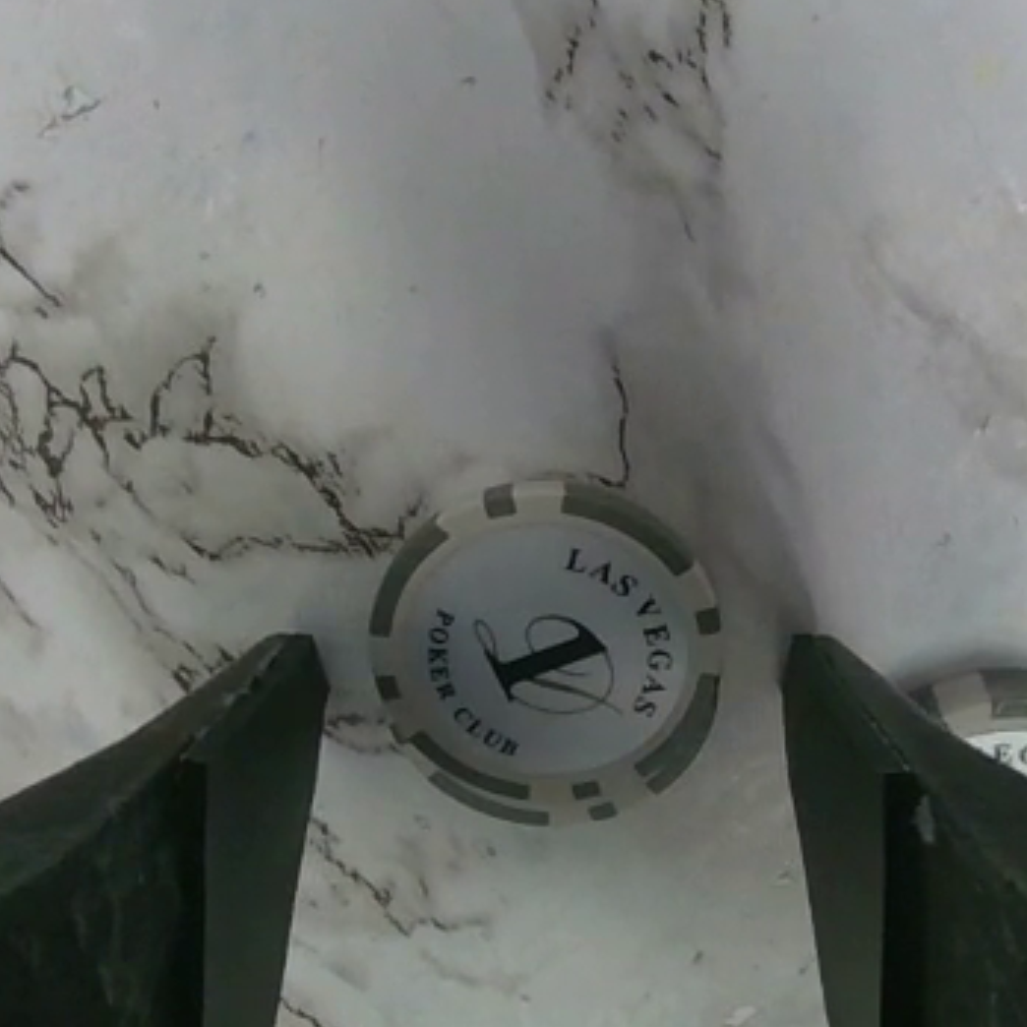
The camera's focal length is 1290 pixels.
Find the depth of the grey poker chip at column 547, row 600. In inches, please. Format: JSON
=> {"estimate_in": 5.8}
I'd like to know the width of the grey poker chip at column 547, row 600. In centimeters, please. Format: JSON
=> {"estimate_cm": 4.1}
